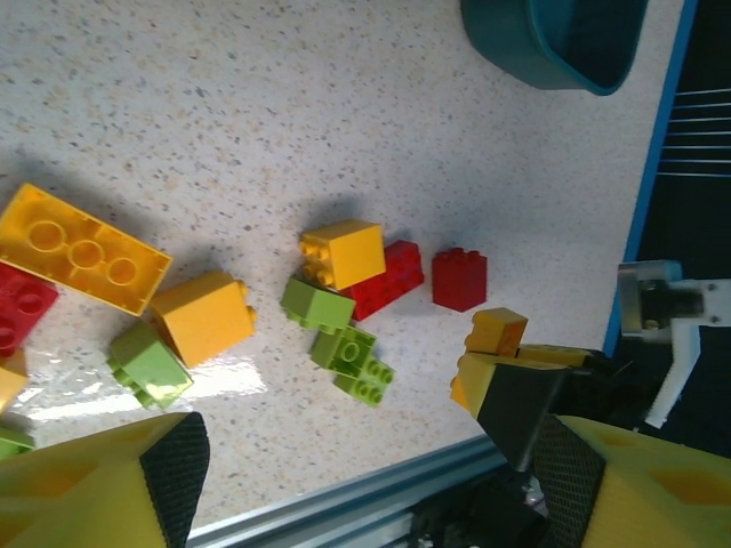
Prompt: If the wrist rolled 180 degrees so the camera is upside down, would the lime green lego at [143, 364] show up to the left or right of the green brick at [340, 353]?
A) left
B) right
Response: B)

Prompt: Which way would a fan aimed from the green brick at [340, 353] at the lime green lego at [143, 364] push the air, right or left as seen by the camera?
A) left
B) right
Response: A)

